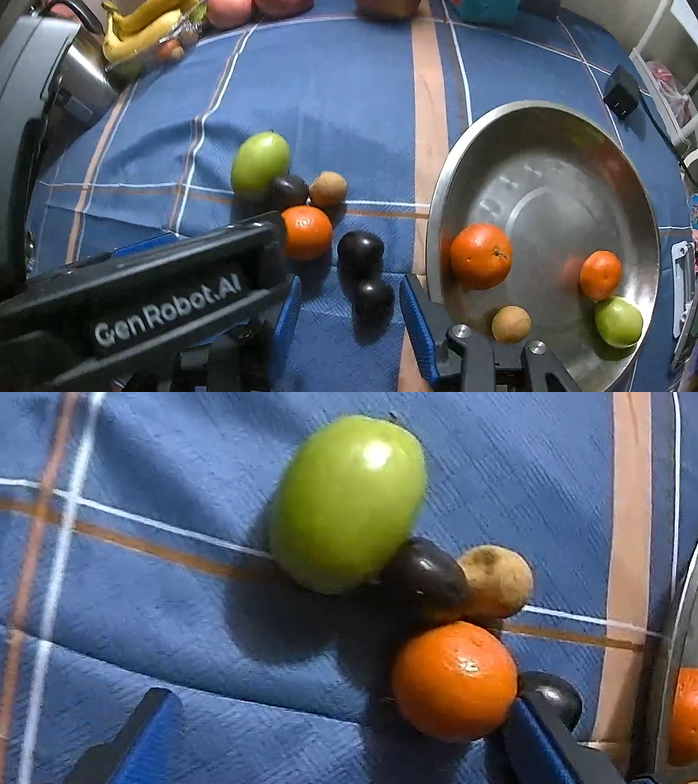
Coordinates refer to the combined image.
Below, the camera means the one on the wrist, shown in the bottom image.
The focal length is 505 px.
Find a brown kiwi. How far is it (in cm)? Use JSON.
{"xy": [494, 580], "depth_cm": 14.6}
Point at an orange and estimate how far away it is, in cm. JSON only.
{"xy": [453, 681], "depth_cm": 13.0}
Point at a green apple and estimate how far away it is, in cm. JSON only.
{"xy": [348, 505], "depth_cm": 12.6}
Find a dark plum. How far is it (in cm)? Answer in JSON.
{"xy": [423, 571], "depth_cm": 13.5}
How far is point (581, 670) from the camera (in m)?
0.17
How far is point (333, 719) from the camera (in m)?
0.15
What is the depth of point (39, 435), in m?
0.14
